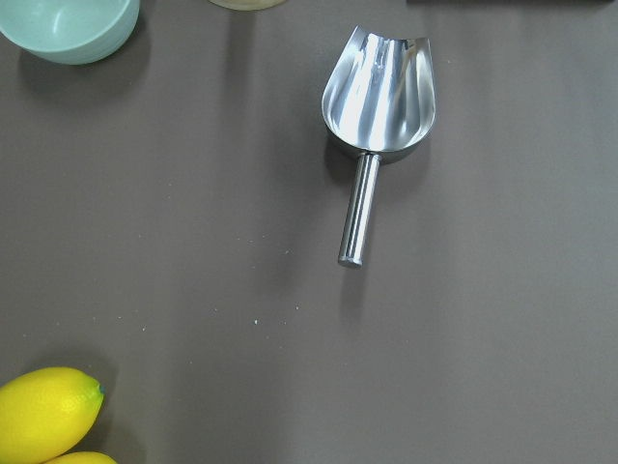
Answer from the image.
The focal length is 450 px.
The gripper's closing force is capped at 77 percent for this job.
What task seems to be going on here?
It looks like a tabletop handling task, perhaps picking up the metal scoop, but nothing is being held yet.
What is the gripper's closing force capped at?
77 percent
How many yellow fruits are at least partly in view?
Two
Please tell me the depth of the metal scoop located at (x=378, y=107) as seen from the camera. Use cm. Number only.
40
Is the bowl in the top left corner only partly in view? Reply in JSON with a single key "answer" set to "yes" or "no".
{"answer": "yes"}
